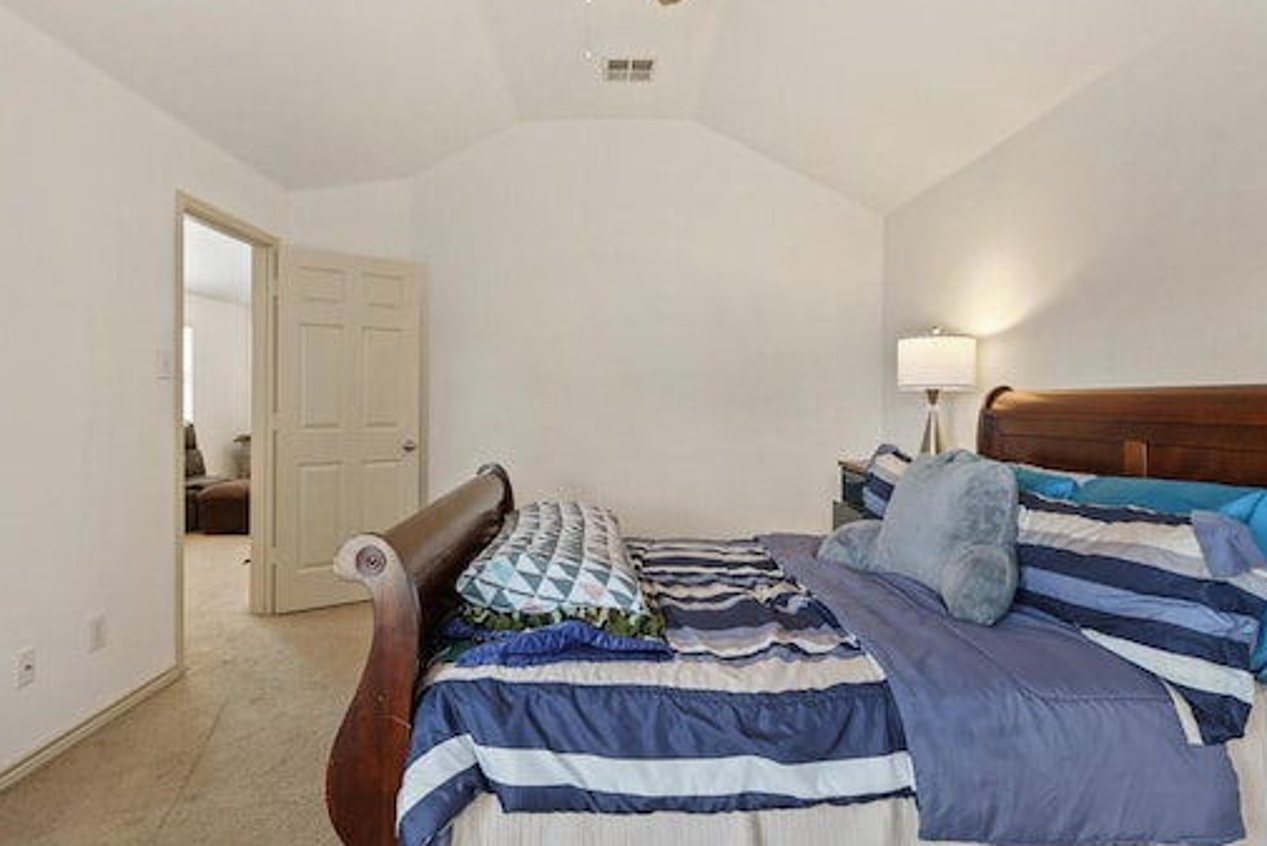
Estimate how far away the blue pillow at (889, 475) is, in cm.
238.2
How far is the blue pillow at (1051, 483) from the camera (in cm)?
197.5
